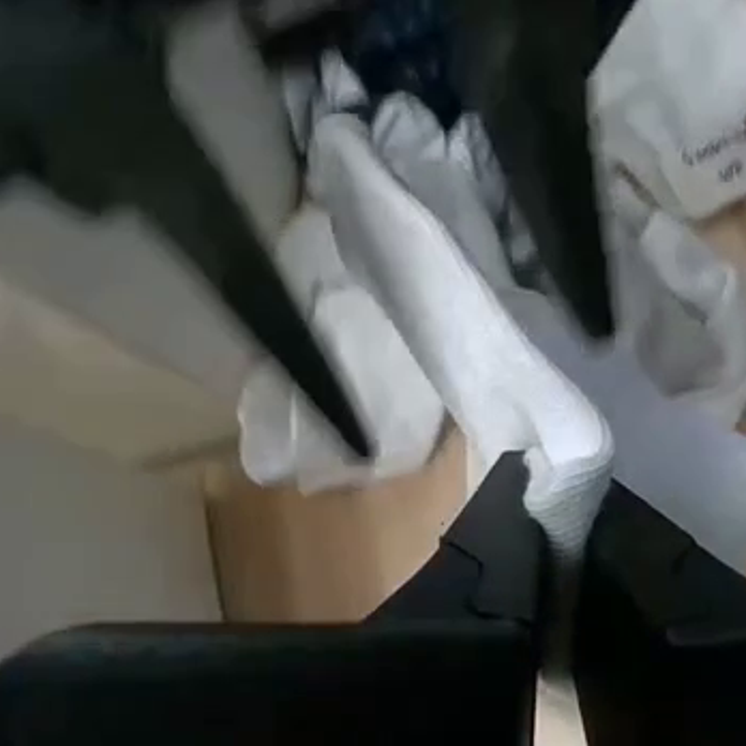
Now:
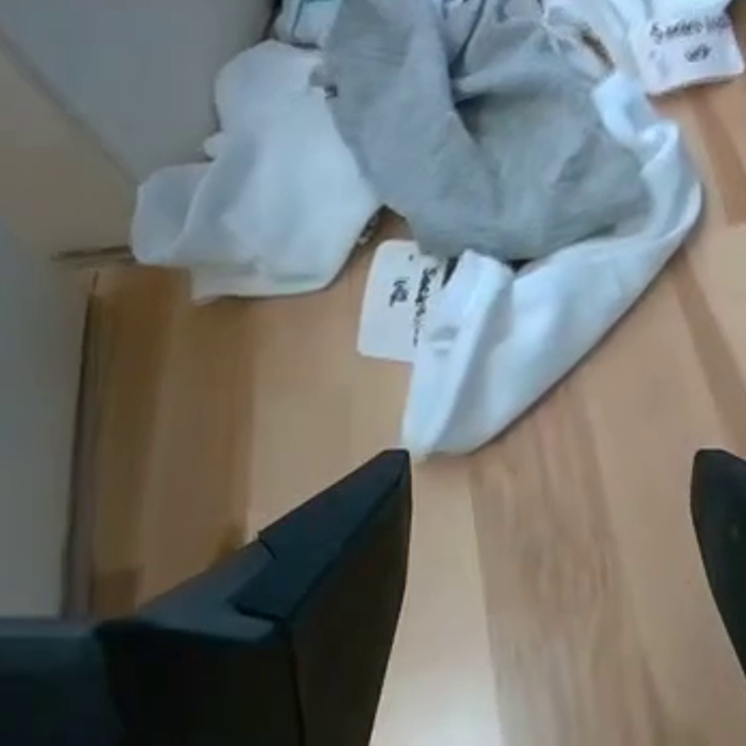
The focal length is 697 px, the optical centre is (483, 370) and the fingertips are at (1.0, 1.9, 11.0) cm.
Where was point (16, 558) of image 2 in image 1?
out of view
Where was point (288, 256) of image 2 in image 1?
[384, 438]
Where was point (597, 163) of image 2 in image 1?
[667, 331]
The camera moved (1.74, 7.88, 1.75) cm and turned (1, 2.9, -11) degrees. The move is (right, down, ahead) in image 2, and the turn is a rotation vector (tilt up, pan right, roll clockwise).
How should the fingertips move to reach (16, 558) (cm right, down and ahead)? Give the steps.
Same point in image 1: out of view, so can't triangulate
Estimated depth ≈ 25.4 cm
Right of the camera ≈ -17.3 cm
Down from the camera ≈ 7.0 cm
Offset = (right, down, depth) - fingertips = (-17.3, 7.0, 25.4) - (1.0, 1.9, 11.0) = (-18.3, 5.1, 14.4) cm
Between the fingers? no
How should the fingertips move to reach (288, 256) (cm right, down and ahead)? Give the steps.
Same point in image 1: (384, 438)
Lens distortion: small
With the camera's turn undone = (384, 438) rotated by (-1, -2.9, 11) degrees = (335, 427)
Disparity in y = 427 - 256 = 171 px
Pixels from centre = 427 - 370 = 57 px
Depth = (focal length · move down - pixels from centre · move ahead) / disparity = (697 · 7.88 - 57 · 1.75) / 171 = (5492.36 - 99.75) / 171 = 5392.61 / 171 = 31.5 cm
Right of the camera = (x - centre x) · depth / focal length = (288 - 483) · 31.5 / 697 = -8.8 cm
Down from the camera = (y - centre y) · depth / focal length = (256 - 370) · 31.5 / 697 = -5.2 cm
Offset = (right, down, depth) - fingertips = (-8.8, -5.2, 31.5) - (1.0, 1.9, 11.0) = (-9.8, -7.1, 20.5) cm
Between the fingers? no
